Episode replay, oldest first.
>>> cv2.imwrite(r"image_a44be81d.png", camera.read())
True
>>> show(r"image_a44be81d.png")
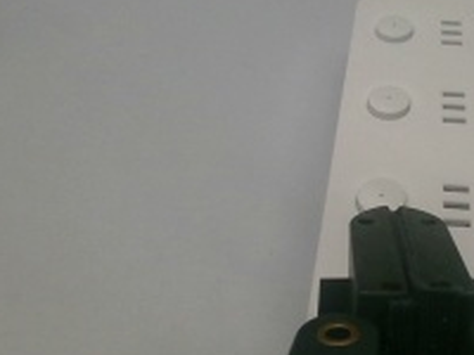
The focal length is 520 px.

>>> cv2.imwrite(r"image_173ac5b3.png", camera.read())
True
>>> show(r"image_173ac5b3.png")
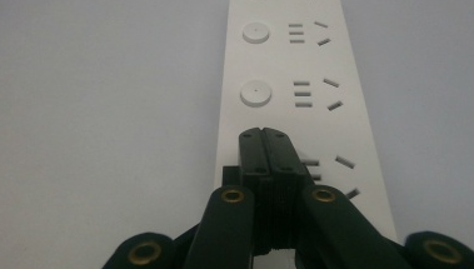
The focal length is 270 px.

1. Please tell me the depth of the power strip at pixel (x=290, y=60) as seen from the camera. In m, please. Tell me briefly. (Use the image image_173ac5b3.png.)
Depth: 0.144 metres.
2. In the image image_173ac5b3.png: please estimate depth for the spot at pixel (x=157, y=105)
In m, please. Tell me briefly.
0.168 metres.
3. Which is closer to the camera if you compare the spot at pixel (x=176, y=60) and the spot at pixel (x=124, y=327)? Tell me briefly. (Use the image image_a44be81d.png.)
The spot at pixel (x=124, y=327), by the look of it.
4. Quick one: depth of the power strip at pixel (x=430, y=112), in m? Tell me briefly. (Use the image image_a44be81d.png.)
Around 0.170 metres.
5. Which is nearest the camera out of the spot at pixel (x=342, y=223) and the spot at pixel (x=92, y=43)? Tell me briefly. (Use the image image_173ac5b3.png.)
That's the spot at pixel (x=342, y=223).
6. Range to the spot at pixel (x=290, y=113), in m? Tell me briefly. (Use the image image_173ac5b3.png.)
About 0.127 metres.
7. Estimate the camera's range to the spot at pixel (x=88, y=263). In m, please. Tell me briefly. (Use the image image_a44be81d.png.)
Around 0.191 metres.
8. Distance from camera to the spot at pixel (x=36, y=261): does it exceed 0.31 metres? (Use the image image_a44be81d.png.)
No
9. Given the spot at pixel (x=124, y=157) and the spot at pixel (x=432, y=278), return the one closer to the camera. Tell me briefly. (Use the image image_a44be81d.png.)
The spot at pixel (x=432, y=278) is the nearer one.
